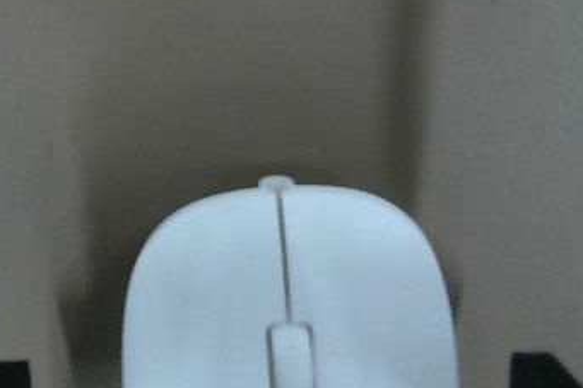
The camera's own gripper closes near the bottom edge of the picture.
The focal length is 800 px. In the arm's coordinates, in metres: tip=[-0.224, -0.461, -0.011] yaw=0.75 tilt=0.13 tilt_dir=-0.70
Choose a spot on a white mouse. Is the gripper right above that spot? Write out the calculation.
White mouse: at (289, 347)
Where the gripper would land: (265, 375)
Offset right in the picture ≈ 0.002 m
Offset up in the picture ≈ 0.021 m
Picture right, in the arm's axes = (cos(yaw), sin(yaw)) = (cos(0.75), sin(0.75)) = (0.732, 0.682)
Picture up, in the arm's axes = (-sin(yaw), cos(yaw)) = (-0.682, 0.732)
Move = offset right × picture right + offset up × picture up = 0.002 × (0.732, 0.682) + 0.021 × (-0.682, 0.732) = (-0.013, 0.017) m
New position = tip + move = (-0.224, -0.461) + (-0.013, 0.017) = (-0.237, -0.444) m
Distance to move = √((-0.013)² + 0.017²) = 0.021 m
Lined up (within 0.02 m)? 0.021 ≥ 0.02, so no
